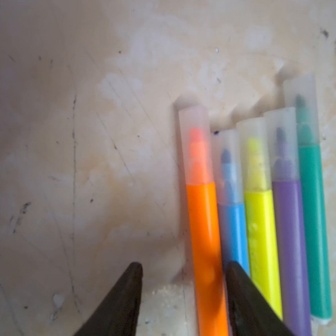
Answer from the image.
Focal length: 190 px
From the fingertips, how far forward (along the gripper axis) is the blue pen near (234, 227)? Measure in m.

0.010 m

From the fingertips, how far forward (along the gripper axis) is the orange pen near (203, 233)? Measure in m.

0.008 m

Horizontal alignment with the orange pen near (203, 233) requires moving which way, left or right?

right

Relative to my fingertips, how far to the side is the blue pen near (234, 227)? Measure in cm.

right: 2.6 cm

